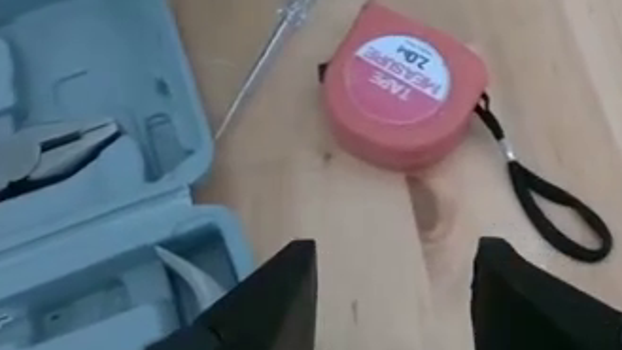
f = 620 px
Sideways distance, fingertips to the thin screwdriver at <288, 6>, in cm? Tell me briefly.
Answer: 3.1 centimetres left.
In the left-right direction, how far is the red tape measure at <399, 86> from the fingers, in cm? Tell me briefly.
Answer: That's 1.6 centimetres right.
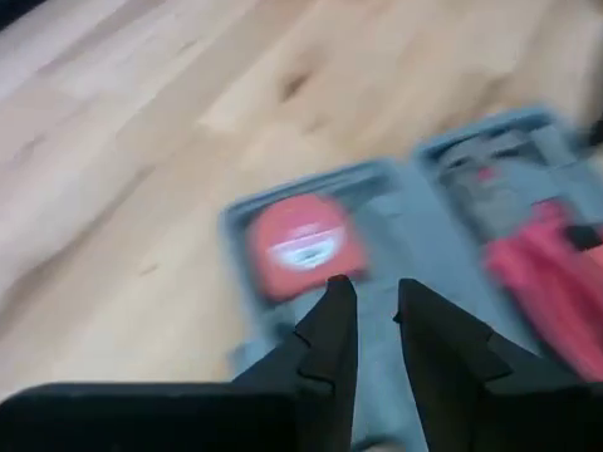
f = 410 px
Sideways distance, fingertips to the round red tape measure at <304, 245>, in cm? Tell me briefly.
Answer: 3.1 centimetres left.
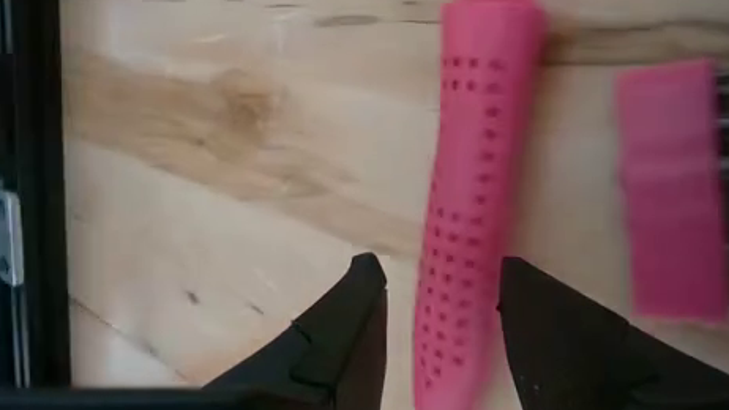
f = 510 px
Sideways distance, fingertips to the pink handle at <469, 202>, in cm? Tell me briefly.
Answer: 0.4 centimetres right.
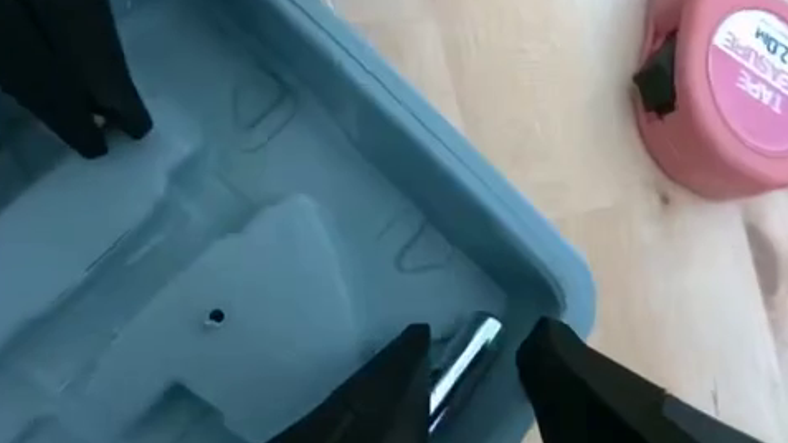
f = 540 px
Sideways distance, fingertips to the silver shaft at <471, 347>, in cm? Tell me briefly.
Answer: 0.2 centimetres left.
